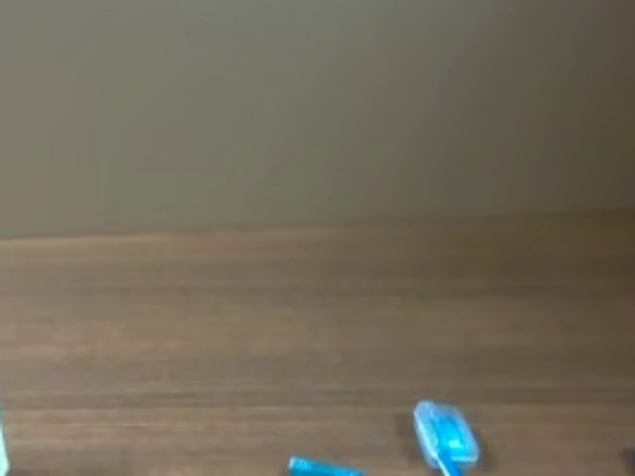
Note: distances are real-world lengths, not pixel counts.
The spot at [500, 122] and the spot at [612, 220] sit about 12.4 cm from each other.
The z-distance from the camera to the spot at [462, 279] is 56.3 cm.
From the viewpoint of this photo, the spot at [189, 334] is 48.2 cm away.
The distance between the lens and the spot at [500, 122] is 63.1 cm.
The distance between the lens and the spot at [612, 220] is 66.2 cm.
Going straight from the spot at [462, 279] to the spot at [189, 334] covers 20.0 cm.
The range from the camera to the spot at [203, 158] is 60.2 cm.
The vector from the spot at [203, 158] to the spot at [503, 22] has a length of 24.3 cm.
